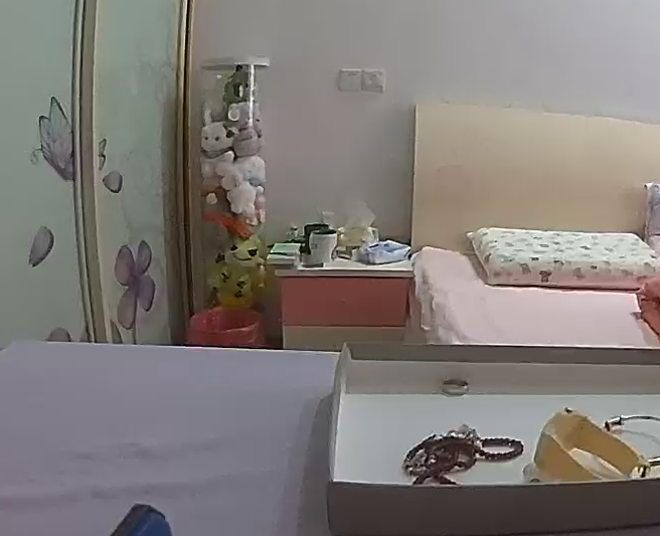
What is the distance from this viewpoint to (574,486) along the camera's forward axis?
0.925 feet

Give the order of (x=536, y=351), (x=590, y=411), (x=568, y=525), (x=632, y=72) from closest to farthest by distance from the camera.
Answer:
(x=568, y=525)
(x=590, y=411)
(x=536, y=351)
(x=632, y=72)

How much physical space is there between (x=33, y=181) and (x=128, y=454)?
1.104 meters

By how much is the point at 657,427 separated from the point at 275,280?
1.874m

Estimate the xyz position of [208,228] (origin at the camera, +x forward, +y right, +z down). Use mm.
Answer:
(2270, -451, -150)

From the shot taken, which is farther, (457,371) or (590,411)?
(457,371)

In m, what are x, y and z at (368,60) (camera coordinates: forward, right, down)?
(2.268, 0.127, -0.792)

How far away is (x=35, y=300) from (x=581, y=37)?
210.0 cm

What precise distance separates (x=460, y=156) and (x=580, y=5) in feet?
2.639

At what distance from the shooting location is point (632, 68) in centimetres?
218.9

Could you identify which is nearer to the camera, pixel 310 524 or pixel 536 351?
pixel 310 524

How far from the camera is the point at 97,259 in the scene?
1.579m

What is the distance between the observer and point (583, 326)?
1549mm

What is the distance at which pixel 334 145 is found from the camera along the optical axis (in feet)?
7.686

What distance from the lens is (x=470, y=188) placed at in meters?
2.271

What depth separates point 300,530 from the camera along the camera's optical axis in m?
0.307

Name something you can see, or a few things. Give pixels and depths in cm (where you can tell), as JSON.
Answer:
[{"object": "cream bangle", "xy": [583, 456]}, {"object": "shallow grey tray", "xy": [571, 516], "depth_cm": 28.7}, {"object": "dark red bead bracelet", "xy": [458, 456]}, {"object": "small ring", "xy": [455, 385]}, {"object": "silver bangle", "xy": [643, 428]}, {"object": "table", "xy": [190, 489], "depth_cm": 34.6}]

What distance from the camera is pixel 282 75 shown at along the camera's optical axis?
229.7 centimetres
